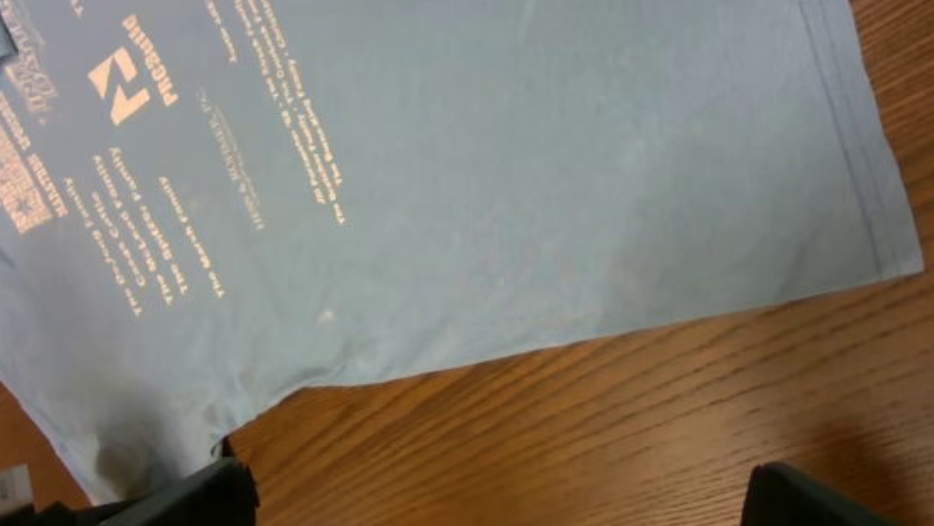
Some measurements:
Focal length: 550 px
The lateral correction needed for the T-shirt at pixel (338, 184) is to the left.
Counting only the direction the gripper points, the T-shirt at pixel (338, 184) is ahead of the jaw tips by 237 mm.
